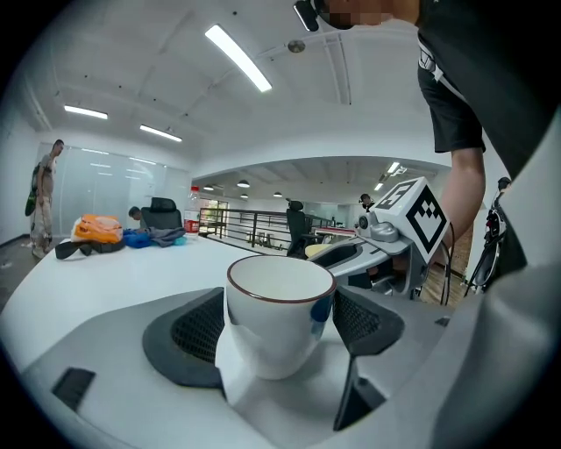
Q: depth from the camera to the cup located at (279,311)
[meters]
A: 0.05 m
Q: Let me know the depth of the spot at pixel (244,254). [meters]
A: 0.43 m
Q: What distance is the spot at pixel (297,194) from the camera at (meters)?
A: 4.98 m
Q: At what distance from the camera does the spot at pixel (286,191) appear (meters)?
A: 5.06 m
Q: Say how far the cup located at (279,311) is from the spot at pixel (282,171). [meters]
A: 4.81 m
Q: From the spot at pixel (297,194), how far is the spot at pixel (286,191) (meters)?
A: 0.46 m
